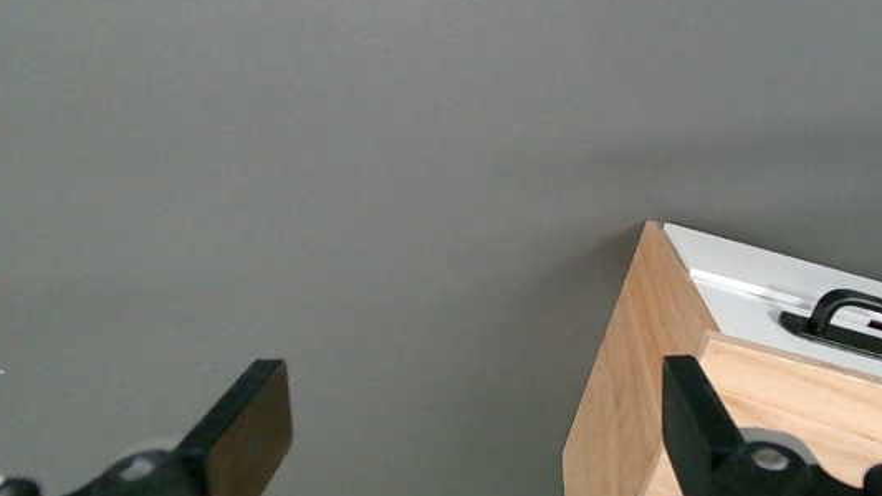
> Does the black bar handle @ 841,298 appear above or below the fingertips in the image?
Above
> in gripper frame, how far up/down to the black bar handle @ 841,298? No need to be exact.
Down by 0.05 m
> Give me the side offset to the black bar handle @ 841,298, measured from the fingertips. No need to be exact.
Right by 0.22 m
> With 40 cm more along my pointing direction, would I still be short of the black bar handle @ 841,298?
No
